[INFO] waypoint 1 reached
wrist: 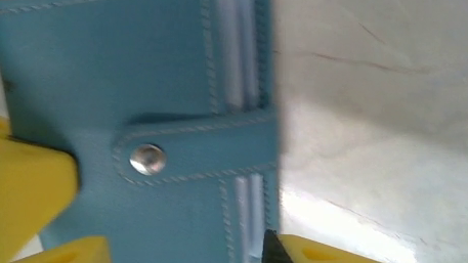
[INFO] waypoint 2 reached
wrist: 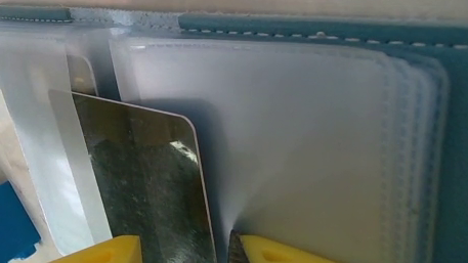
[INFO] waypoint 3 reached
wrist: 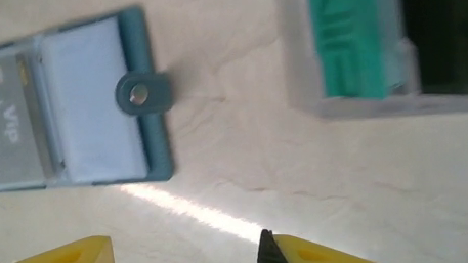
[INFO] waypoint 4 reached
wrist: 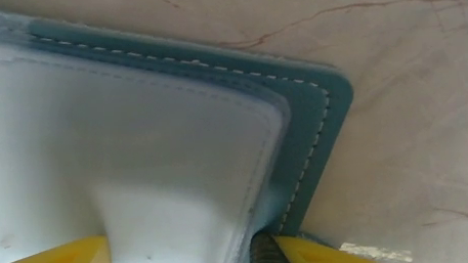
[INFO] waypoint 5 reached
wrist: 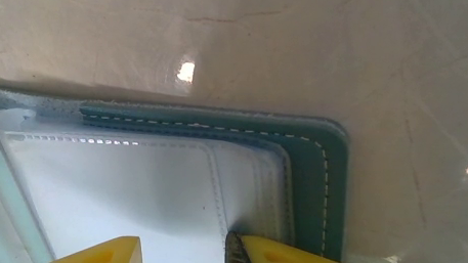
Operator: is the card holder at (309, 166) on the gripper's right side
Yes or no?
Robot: Yes
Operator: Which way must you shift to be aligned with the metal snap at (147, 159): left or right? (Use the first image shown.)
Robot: Left
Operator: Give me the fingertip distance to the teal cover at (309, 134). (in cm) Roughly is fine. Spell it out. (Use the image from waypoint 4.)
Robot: Four centimetres
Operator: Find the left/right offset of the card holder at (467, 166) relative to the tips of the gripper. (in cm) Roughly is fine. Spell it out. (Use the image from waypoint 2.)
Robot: Right: four centimetres
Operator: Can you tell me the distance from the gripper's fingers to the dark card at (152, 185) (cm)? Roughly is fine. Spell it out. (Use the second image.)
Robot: Two centimetres
